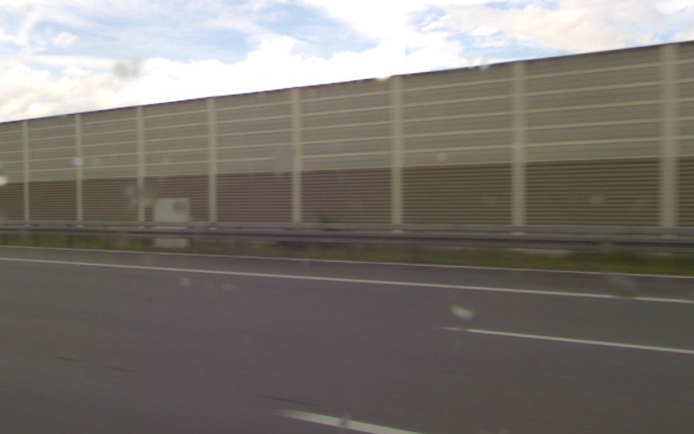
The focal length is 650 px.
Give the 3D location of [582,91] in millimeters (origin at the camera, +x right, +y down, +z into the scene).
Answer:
(6857, -3567, 19855)

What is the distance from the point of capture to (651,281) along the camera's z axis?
13.2m

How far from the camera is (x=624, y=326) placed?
8.59 metres

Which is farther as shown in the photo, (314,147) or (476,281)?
(314,147)

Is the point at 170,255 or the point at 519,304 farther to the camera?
the point at 170,255

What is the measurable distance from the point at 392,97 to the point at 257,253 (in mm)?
7001

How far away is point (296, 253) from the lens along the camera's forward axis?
71.7 ft

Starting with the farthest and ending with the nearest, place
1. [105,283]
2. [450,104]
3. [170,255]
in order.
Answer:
1. [450,104]
2. [170,255]
3. [105,283]

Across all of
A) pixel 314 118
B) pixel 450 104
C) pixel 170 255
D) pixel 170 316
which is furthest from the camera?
pixel 314 118

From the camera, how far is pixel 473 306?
391 inches

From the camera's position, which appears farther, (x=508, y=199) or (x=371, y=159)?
(x=371, y=159)

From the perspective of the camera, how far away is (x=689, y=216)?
18.7 metres

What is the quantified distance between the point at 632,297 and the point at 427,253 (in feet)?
31.6

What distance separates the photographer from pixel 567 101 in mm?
20039

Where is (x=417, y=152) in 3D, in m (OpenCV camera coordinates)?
(2.33, -2.08, 22.20)

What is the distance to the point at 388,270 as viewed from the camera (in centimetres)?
1548

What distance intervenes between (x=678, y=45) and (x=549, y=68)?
3.35 m

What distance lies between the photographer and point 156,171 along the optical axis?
2763 cm

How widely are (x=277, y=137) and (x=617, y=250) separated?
13.4 metres

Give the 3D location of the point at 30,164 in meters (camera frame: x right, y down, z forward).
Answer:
(-15.99, -2.55, 31.53)

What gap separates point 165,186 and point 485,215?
536 inches

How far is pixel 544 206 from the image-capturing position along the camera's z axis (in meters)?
20.3

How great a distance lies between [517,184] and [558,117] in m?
2.23
